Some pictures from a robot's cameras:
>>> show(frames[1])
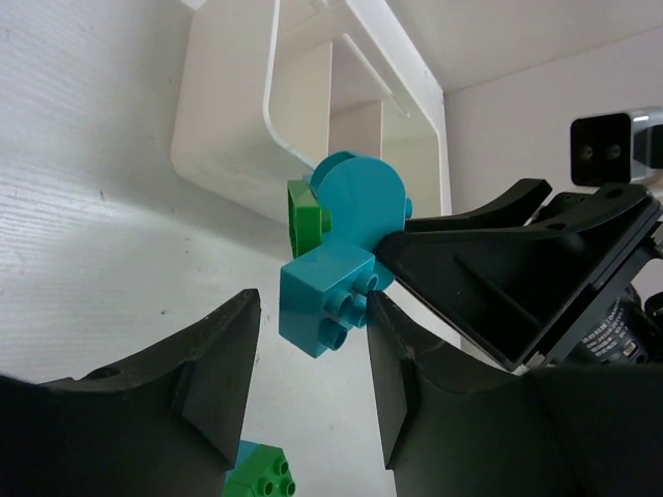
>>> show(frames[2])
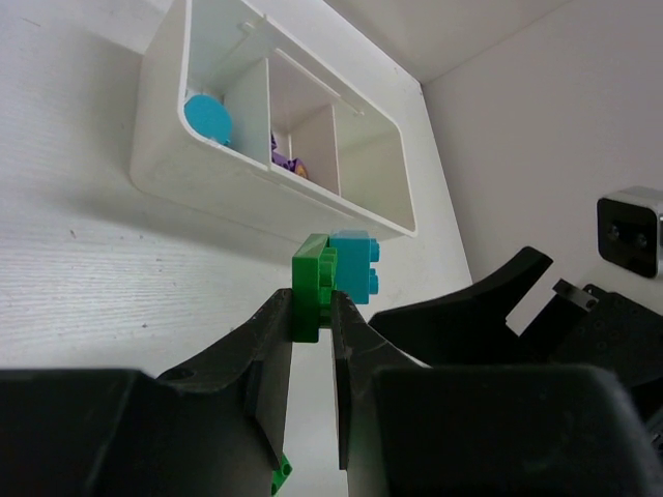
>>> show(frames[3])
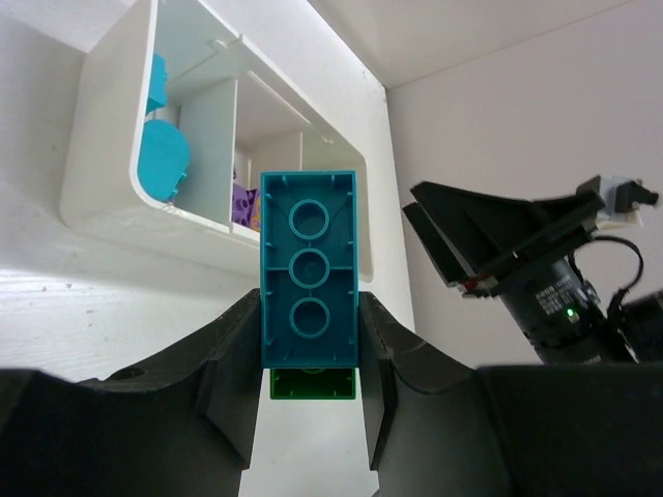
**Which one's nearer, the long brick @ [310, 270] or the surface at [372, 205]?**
long brick @ [310, 270]

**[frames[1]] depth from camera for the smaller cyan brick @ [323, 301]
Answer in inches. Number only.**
5

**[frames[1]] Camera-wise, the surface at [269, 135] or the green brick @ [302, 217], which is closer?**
green brick @ [302, 217]

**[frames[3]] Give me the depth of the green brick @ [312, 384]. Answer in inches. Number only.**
6

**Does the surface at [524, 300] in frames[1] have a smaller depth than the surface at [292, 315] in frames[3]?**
No

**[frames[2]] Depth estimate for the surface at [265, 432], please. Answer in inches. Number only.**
3

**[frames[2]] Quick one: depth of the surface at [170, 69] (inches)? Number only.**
10

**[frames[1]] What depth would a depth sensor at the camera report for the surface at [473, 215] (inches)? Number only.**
9

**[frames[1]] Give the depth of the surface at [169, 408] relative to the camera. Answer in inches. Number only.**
3

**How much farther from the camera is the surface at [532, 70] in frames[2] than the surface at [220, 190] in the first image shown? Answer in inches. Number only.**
20

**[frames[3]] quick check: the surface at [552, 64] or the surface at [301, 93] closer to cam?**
surface at [301, 93]

